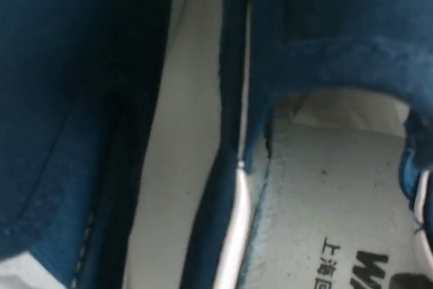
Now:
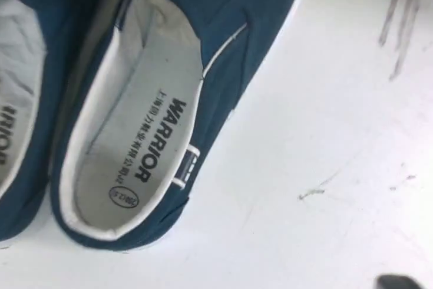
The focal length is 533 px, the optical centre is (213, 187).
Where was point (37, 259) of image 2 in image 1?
out of view
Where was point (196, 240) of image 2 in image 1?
out of view
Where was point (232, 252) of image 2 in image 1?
out of view
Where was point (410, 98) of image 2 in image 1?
out of view
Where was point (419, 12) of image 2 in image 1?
out of view
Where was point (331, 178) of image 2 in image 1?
out of view
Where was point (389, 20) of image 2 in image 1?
out of view
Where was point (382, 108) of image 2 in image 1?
out of view
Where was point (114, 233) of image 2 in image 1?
out of view
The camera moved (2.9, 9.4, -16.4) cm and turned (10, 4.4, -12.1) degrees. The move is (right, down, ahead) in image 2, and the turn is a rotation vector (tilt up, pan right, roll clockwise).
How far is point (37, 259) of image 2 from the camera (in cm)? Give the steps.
In image 1: out of view, so can't triangulate
Depth by eye ≈ 33.5 cm
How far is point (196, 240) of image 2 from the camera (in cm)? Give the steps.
In image 1: out of view, so can't triangulate
Depth by eye ≈ 33.5 cm
